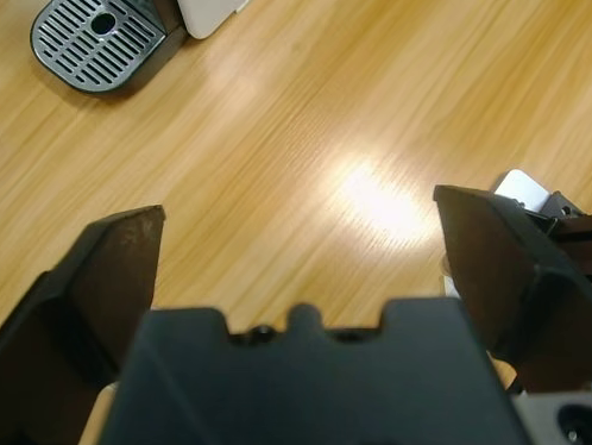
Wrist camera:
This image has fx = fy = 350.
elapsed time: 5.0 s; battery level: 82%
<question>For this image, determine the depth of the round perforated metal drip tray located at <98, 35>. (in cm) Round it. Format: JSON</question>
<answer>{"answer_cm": 27}</answer>
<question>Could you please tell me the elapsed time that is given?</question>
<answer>The elapsed time given is 5.0 s.</answer>
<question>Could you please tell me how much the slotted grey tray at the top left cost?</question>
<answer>I'm sorry, but the photo doesn't show what the tray cost.</answer>
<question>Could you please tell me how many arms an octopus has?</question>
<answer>Eight arms.</answer>
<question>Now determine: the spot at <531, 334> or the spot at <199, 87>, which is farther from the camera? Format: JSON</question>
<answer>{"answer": "spot at <199, 87>"}</answer>
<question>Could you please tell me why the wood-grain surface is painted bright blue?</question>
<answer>It isn't blue; it's light yellowish-brown.</answer>
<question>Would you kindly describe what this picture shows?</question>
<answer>A dark gripper is held over a shiny, light wood-grain surface, with a slotted grey tray at the top left and some partly hidden white and black items at the right.</answer>
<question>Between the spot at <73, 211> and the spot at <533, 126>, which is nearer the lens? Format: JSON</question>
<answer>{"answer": "spot at <73, 211>"}</answer>
